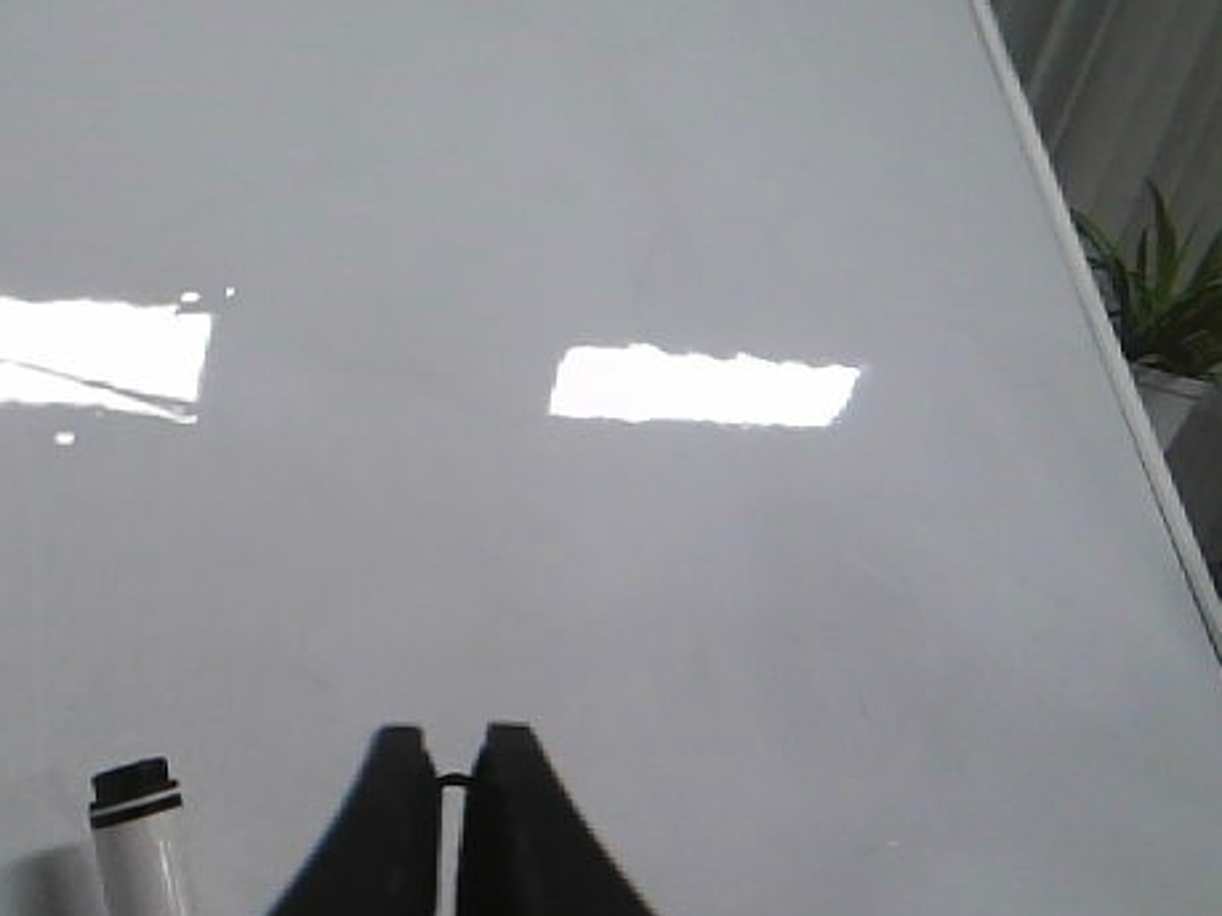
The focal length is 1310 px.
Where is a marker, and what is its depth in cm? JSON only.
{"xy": [134, 800], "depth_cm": 23.9}
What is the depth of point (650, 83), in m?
0.440
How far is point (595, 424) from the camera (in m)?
0.369
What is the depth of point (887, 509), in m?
0.450
